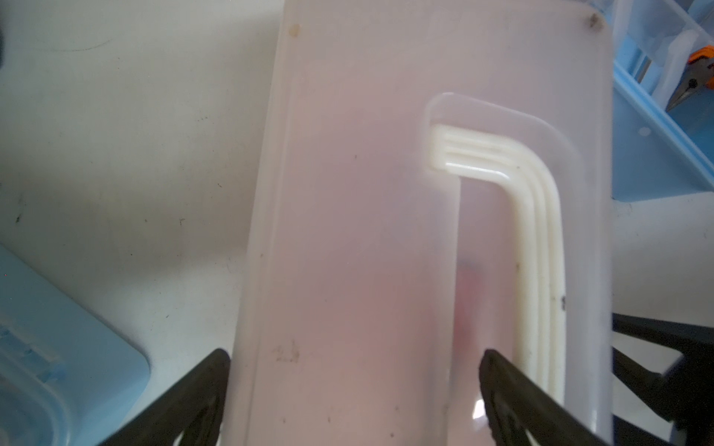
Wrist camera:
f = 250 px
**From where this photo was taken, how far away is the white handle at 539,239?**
around 9.2 centimeters

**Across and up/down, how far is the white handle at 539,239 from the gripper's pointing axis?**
6.7 centimeters right, 4.1 centimeters up

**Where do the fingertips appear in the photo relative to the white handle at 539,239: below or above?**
below

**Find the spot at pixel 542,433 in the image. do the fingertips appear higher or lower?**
higher

